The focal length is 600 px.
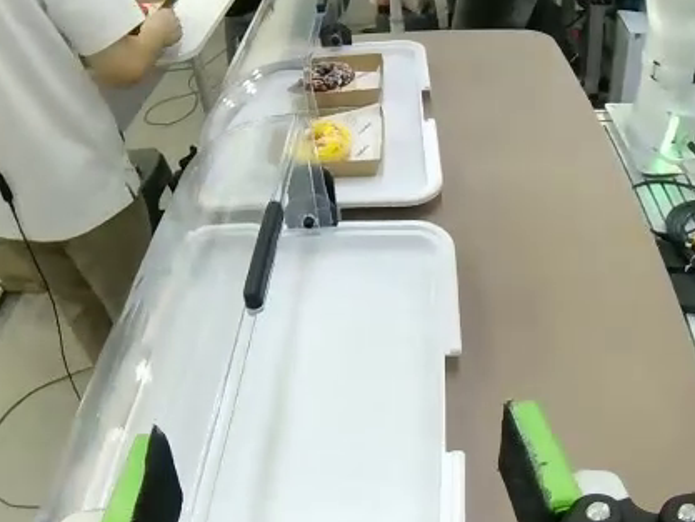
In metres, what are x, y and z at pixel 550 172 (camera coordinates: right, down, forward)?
(0.266, -0.113, 0.753)

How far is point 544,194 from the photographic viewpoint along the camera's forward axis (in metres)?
0.724

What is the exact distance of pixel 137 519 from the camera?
103mm

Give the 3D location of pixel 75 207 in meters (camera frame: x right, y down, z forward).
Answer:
(-0.425, -0.084, 0.880)

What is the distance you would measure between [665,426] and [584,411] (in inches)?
3.18

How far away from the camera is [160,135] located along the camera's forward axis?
8.775ft

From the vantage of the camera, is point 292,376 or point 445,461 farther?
point 292,376

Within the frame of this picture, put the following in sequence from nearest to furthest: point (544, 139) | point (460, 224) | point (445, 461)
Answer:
point (445, 461)
point (460, 224)
point (544, 139)

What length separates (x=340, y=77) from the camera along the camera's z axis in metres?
0.900

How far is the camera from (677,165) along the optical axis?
0.956 m

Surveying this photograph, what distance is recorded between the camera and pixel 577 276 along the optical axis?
62.0cm

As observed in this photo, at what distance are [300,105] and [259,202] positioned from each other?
15.5 centimetres

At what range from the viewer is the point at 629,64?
2.091 metres

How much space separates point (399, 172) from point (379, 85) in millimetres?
219

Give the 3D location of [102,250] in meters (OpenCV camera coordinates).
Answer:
(-0.413, -0.017, 0.965)

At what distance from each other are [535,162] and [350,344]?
14.97 inches

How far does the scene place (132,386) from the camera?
1.188 feet

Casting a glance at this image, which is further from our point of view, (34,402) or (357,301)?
(34,402)

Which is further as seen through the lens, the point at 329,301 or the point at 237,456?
the point at 329,301

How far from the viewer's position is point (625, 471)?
0.456 meters

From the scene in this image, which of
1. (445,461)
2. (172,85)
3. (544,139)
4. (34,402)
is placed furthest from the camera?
(172,85)

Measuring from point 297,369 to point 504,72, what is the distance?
2.150ft

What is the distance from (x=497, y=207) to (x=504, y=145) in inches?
5.27
